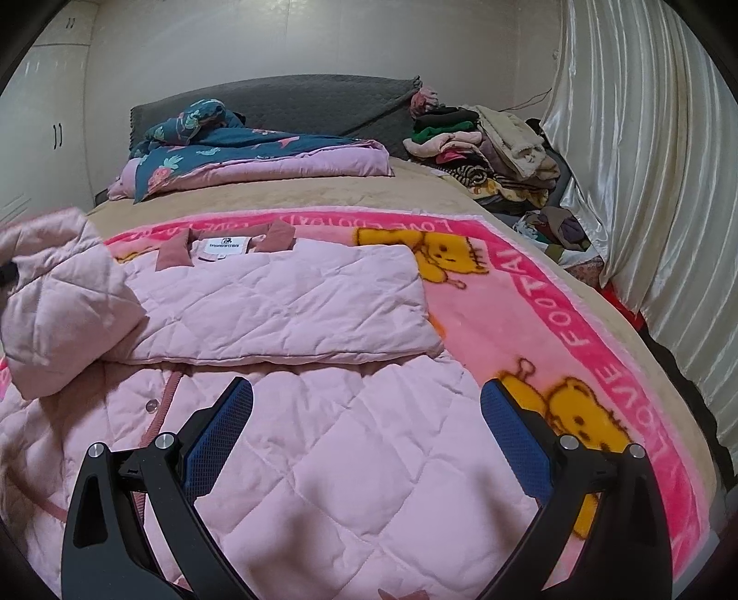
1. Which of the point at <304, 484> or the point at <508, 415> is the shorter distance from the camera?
point at <508, 415>
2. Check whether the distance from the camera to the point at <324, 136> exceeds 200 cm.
no
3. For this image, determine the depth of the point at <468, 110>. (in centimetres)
136.6
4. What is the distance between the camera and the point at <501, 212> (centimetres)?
145.0
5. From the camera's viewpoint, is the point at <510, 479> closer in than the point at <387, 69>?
yes
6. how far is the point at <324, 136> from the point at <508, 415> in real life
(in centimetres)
138.4
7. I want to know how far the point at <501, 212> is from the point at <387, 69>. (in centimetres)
133.2
